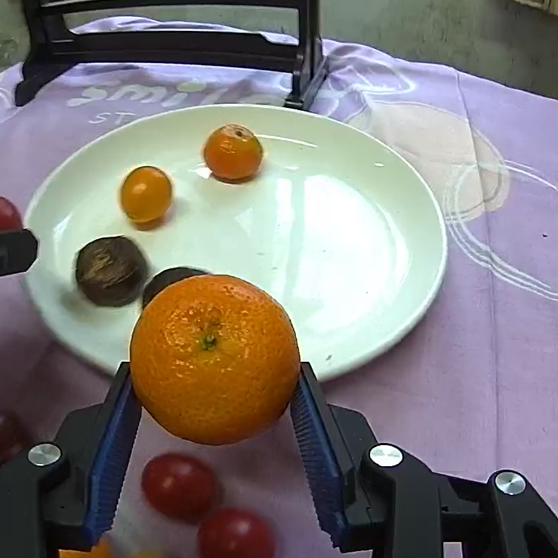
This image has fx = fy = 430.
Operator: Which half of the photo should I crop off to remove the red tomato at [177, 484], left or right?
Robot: left
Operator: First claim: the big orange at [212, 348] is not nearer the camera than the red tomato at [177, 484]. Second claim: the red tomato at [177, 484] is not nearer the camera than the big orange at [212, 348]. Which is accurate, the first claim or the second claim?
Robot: the second claim
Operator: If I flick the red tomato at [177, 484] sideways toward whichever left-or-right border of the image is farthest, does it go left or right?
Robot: right
